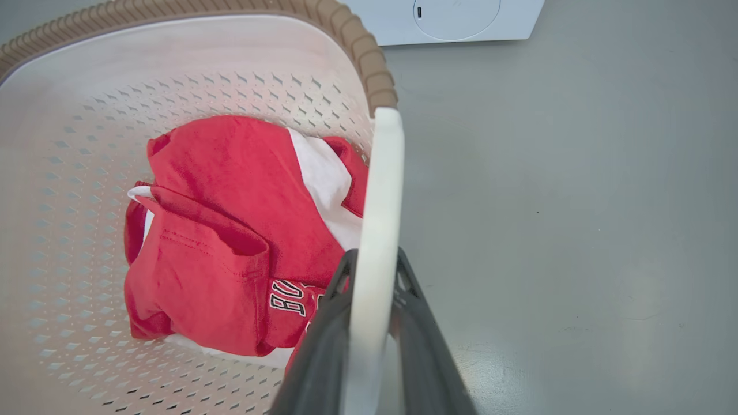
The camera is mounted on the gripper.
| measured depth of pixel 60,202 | 8.1 inches. |
